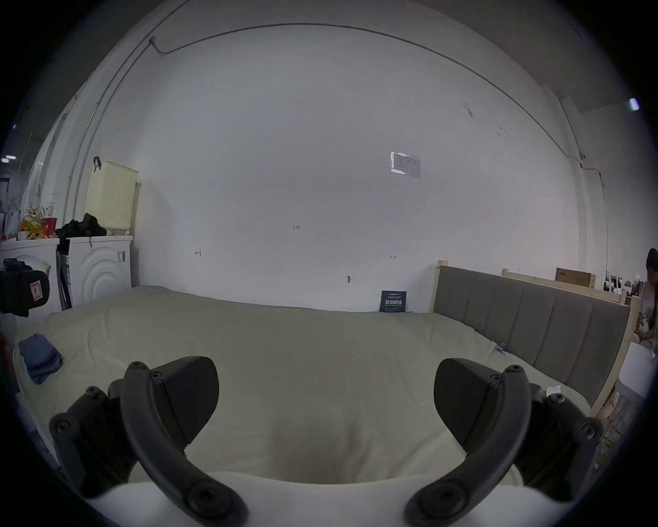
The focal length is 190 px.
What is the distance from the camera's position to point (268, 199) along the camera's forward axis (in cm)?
109.1

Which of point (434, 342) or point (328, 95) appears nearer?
point (434, 342)

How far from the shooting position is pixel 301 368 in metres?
0.512

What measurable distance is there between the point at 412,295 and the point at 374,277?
0.990 ft

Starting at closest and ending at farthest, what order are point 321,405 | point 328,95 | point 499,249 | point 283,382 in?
point 321,405 → point 283,382 → point 328,95 → point 499,249

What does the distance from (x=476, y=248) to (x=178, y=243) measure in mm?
2165

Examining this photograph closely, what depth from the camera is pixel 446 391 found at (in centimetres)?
7.0

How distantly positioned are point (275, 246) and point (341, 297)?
501 mm

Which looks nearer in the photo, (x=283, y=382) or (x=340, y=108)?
(x=283, y=382)

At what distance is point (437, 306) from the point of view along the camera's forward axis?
108.7 centimetres

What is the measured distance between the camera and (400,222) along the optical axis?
1165 mm

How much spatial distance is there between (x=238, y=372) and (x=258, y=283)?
72.6 centimetres

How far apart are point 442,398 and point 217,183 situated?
1.381m

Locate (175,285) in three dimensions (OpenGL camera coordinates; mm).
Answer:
(-1071, -148, -1080)

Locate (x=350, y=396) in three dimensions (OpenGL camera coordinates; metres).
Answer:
(0.052, -0.325, -0.408)

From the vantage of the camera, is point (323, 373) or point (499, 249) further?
point (499, 249)

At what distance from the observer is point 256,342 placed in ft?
2.052

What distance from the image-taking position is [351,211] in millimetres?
1137

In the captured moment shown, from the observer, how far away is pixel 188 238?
42.00 inches

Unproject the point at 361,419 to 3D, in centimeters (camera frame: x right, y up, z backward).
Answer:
(7.0, -33.6, -33.0)

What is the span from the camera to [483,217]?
1.213m

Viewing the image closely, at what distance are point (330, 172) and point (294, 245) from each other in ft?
1.631

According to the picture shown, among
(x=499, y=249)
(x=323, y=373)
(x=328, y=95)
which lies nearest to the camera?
(x=323, y=373)
